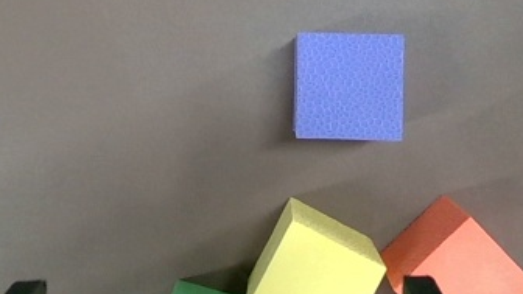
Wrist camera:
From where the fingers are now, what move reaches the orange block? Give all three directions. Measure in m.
About 0.14 m right, 0.09 m down and 0.17 m forward.
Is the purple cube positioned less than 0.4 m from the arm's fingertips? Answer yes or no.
yes
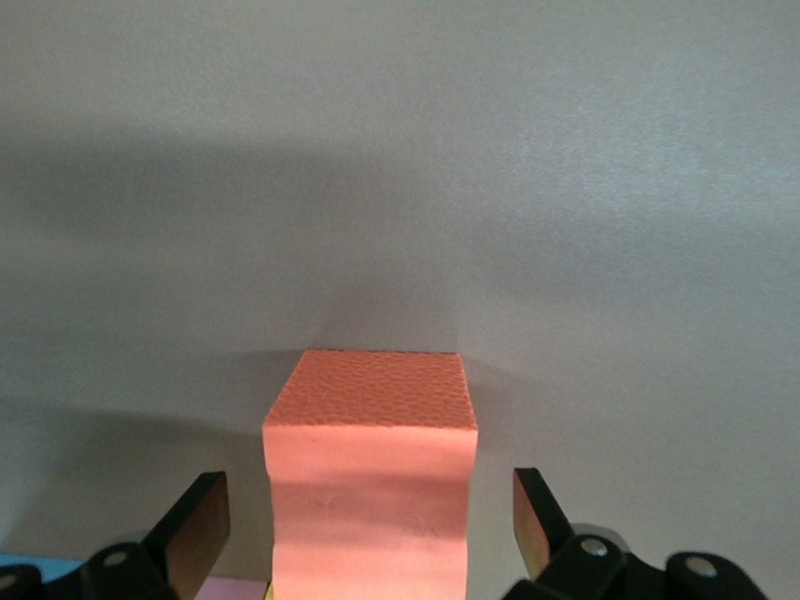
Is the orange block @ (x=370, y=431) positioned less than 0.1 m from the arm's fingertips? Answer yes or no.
yes
